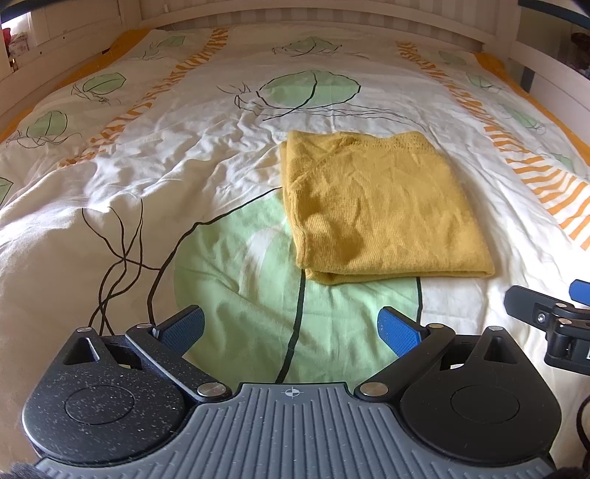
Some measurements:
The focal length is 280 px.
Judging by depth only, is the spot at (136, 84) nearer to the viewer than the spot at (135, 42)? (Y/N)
Y

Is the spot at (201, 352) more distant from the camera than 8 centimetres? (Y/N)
Y

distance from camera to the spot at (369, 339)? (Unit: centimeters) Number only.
19.5

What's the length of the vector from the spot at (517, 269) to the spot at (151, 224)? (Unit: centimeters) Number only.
39.1

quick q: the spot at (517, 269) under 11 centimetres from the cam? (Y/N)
N

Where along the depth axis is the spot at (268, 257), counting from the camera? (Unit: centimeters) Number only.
24.9

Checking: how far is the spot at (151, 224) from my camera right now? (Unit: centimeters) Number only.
24.7

